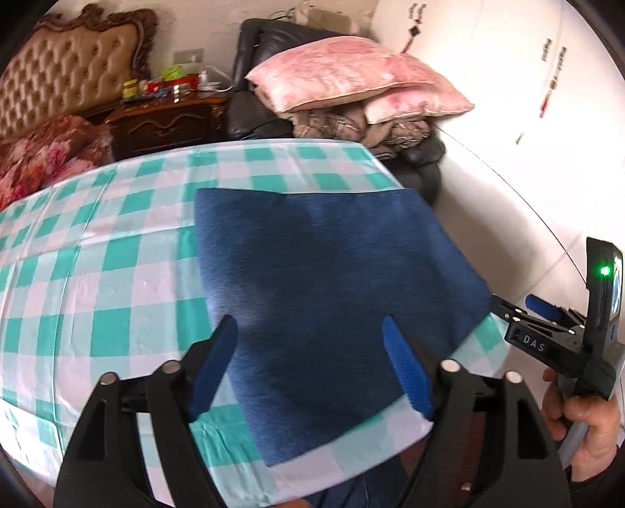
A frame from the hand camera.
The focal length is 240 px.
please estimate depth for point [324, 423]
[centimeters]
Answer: around 16.3 centimeters
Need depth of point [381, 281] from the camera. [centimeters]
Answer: around 26.0 centimeters
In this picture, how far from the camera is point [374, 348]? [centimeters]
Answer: around 21.3 centimeters
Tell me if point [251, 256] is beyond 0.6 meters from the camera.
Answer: no
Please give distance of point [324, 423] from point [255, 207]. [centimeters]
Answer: around 24.4 centimeters
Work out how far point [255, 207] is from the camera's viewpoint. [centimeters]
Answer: around 28.5 centimeters
